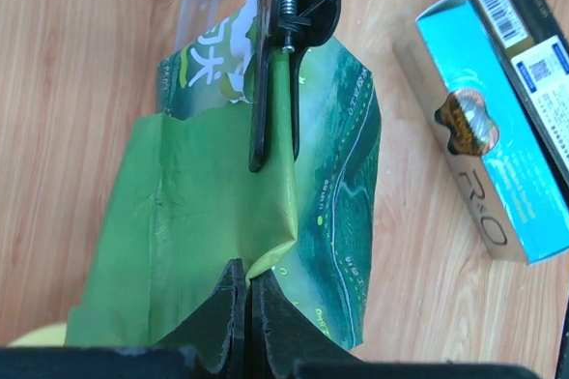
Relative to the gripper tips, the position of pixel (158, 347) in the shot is lower.
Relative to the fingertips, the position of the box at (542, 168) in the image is higher.
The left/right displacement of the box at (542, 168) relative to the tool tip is 19.9 cm to the right.
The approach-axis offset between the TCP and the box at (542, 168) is 12.7 cm.
